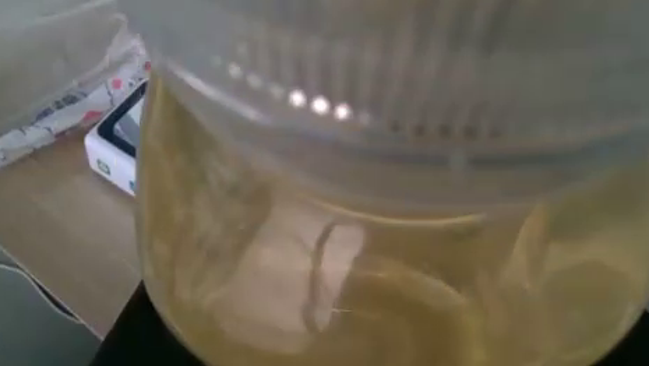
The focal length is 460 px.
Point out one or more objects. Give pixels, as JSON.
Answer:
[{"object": "drink bottle", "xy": [402, 224]}]

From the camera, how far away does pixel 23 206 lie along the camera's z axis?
19.82 inches

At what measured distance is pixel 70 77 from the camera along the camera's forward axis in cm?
60.3

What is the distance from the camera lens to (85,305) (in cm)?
45.5

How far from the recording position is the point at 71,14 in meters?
0.570

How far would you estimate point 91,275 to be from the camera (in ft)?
1.554

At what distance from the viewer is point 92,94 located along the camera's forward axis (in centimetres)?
60.1

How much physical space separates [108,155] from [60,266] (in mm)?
127

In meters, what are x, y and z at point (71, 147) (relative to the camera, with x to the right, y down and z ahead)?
(-0.309, -0.044, 0.553)

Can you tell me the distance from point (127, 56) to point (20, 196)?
23.7 centimetres

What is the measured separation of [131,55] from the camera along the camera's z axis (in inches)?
24.42

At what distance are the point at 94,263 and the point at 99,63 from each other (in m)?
0.294

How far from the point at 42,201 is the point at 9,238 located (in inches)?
2.04

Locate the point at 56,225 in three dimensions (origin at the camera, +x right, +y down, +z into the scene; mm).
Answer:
(-296, 47, 498)

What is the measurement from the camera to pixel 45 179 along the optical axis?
1.727 feet
